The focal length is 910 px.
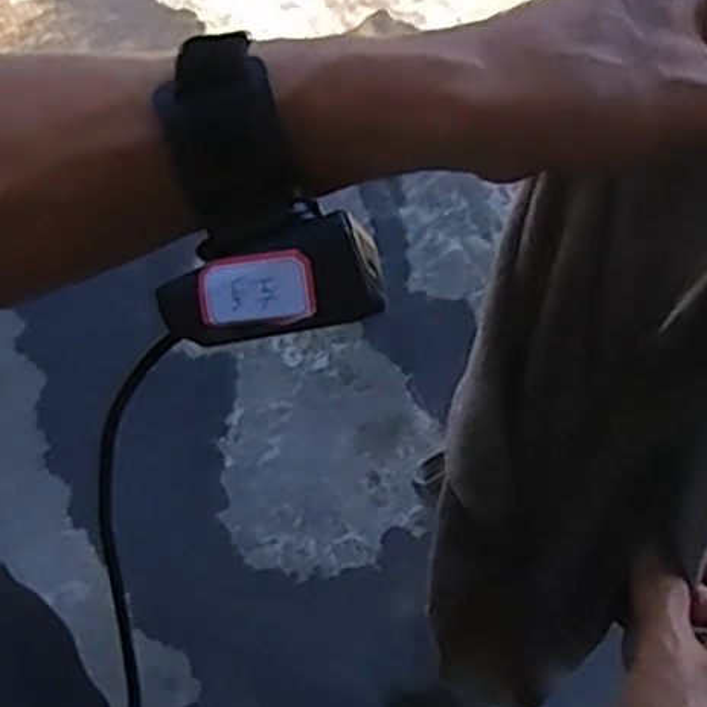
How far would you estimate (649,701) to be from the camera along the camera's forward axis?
14.53 inches

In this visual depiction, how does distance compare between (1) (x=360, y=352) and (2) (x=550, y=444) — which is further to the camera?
(1) (x=360, y=352)

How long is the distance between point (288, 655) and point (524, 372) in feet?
1.351

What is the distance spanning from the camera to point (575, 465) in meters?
0.414

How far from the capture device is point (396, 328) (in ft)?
2.975

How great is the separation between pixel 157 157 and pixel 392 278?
0.678 metres

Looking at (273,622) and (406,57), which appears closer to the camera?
(406,57)

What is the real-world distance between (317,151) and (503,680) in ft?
1.224

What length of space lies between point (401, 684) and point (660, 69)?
0.543 metres

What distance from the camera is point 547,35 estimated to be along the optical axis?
0.913ft

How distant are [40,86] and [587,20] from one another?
169mm

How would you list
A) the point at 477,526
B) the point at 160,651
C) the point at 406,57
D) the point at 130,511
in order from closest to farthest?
the point at 406,57 < the point at 477,526 < the point at 160,651 < the point at 130,511

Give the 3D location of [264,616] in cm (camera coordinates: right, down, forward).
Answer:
(-7.2, 21.3, 73.2)

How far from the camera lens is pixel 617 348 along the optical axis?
379mm

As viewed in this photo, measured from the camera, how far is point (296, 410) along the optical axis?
2.815 ft

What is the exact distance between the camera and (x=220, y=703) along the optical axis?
68.9cm

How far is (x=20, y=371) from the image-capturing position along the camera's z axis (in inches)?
35.13

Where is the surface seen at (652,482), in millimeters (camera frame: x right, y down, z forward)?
(136, 58, 407)

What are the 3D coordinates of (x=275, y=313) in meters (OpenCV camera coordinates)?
(-0.025, -0.013, 0.296)

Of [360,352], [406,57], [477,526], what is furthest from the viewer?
[360,352]

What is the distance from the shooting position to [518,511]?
1.423 feet

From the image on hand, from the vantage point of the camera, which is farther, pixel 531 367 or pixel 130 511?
pixel 130 511

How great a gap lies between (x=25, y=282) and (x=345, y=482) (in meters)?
0.519
